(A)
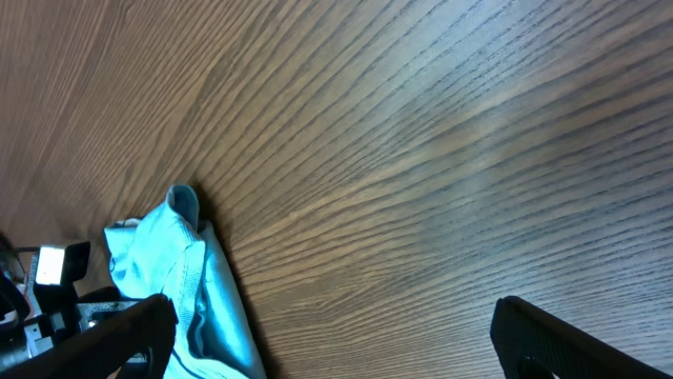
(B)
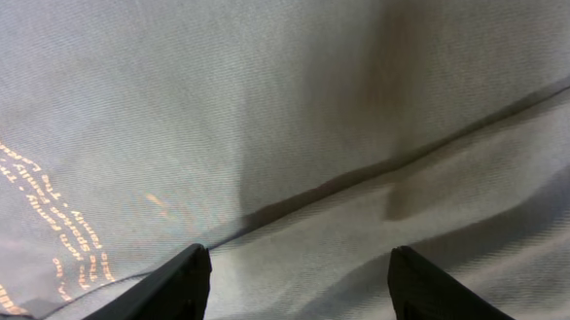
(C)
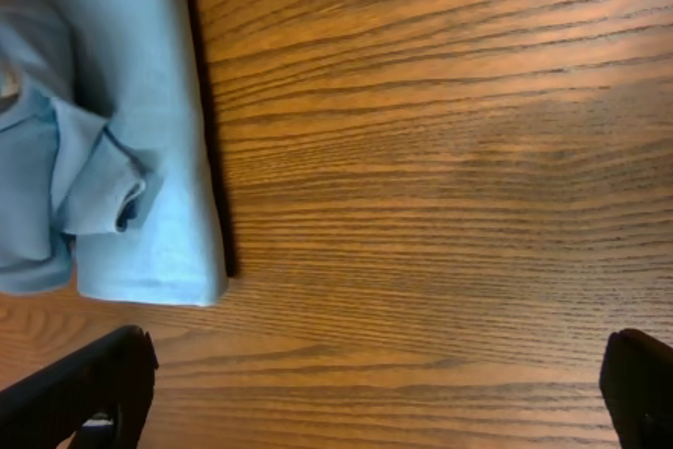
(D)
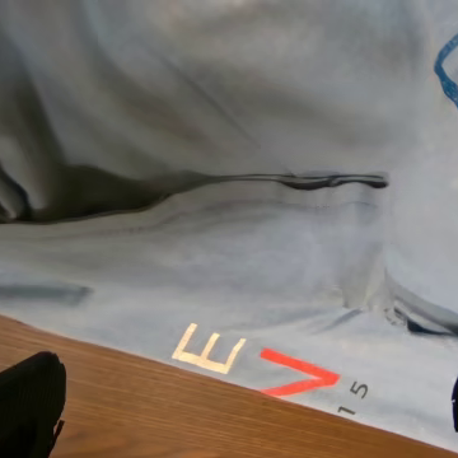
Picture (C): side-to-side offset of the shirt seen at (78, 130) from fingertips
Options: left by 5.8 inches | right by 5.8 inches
left by 5.8 inches
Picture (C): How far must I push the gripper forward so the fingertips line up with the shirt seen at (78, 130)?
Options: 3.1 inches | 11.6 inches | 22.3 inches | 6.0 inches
6.0 inches
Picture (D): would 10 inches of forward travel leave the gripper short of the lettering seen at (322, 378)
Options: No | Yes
No
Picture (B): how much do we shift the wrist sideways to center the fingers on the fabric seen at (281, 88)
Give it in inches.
Left by 0.2 inches.
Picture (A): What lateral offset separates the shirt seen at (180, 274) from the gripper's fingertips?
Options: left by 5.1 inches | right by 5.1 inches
left by 5.1 inches
